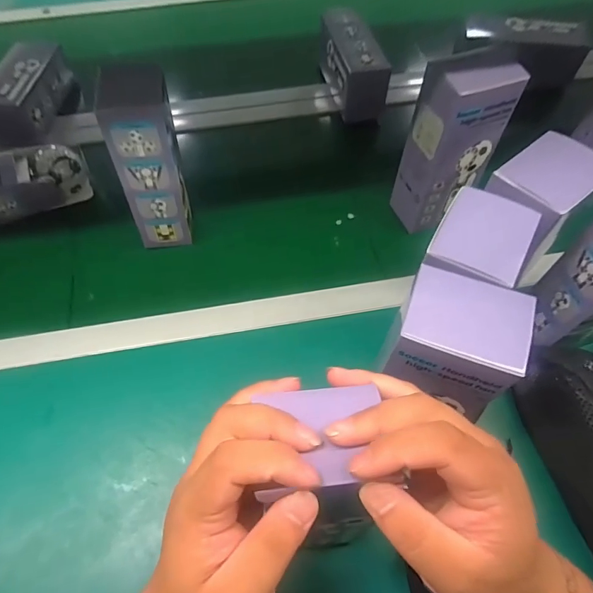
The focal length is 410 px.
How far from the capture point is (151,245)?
554mm

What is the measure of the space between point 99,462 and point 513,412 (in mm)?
441

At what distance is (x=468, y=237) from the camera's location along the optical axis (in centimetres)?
31.6

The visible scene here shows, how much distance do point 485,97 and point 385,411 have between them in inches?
14.61

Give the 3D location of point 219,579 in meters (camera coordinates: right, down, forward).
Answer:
(-0.039, 0.143, 0.191)

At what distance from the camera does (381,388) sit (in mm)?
253

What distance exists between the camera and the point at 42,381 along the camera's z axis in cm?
44.0

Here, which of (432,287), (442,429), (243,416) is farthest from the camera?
(432,287)

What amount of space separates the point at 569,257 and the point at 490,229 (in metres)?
0.156

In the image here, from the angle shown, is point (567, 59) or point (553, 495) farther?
point (567, 59)

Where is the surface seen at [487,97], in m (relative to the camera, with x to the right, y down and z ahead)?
(0.190, -0.196, 0.446)

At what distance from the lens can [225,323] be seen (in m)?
0.496

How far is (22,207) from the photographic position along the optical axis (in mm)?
573

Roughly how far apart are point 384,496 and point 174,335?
350 mm

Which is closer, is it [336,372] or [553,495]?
[336,372]

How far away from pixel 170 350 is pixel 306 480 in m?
0.325

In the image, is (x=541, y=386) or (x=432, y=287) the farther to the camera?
(x=541, y=386)

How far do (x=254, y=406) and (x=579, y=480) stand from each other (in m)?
0.317

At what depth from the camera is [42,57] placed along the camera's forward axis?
706 millimetres

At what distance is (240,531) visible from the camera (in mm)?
211

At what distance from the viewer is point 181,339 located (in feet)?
1.591

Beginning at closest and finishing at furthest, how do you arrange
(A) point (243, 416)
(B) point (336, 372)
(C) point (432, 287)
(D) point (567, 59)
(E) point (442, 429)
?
(E) point (442, 429) < (A) point (243, 416) < (B) point (336, 372) < (C) point (432, 287) < (D) point (567, 59)

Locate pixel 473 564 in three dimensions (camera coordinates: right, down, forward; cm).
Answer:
(8.9, 13.5, 19.6)
